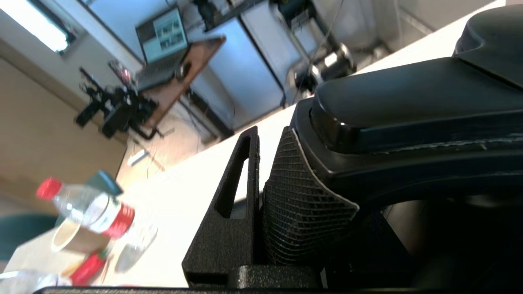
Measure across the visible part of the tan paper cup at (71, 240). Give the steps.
Actual size ≈ 9.4 cm
Endpoints: (55, 233), (97, 251)
Apparent size = sqrt((97 - 55)^2 + (251 - 233)^2) = 46 px
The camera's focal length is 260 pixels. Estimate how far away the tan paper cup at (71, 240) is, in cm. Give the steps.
Distance = focal length * actual size / apparent size = 260 * 9.4 / 46 = 53.1 cm
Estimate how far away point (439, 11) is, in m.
0.914
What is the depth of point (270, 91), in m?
1.900
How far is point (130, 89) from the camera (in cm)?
98.3
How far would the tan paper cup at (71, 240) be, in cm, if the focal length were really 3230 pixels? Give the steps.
Distance = focal length * actual size / apparent size = 3230 * 9.4 / 46 = 660.0 cm
